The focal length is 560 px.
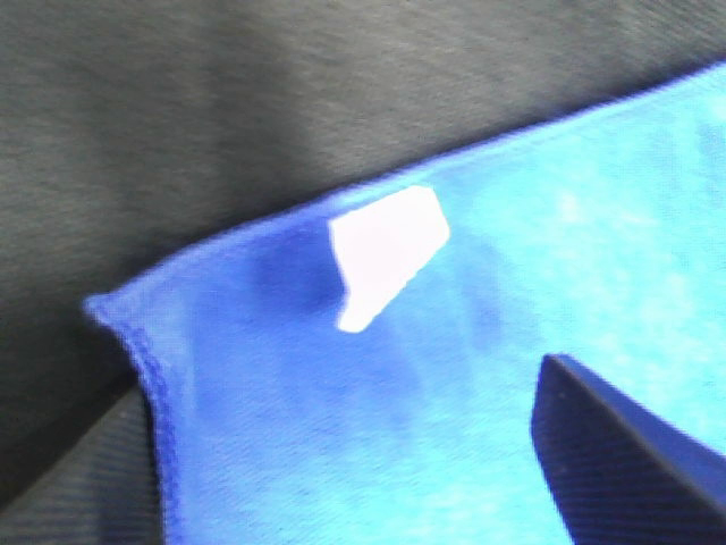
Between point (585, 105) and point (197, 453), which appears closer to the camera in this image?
point (197, 453)

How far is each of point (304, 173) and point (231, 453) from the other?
0.07 metres

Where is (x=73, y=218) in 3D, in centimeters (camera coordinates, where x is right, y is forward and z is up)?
(-5.9, 11.6, 0.6)

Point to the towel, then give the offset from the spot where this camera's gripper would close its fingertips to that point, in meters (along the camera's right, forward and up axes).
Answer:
(567, 227), offset (0.056, 0.030, 0.037)

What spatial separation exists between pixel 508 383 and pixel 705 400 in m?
0.07

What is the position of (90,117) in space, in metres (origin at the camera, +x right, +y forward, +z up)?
(-0.056, 0.117, 0.027)

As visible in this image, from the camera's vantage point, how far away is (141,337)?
0.12 meters

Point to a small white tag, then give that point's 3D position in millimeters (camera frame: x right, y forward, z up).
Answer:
[386, 256], at (6, 135, -2)

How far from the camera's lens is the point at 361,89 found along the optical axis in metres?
0.13

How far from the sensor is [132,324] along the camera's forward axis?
117 mm

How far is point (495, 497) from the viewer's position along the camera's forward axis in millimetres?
147

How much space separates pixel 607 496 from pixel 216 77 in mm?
111

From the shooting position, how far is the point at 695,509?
69 millimetres

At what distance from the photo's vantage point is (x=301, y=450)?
13.1cm

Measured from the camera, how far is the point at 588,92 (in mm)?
153

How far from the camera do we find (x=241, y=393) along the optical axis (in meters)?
0.13

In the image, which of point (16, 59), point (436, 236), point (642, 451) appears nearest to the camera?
point (642, 451)

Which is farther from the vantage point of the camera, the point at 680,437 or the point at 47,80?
the point at 47,80

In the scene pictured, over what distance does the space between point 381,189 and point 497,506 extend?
88 mm
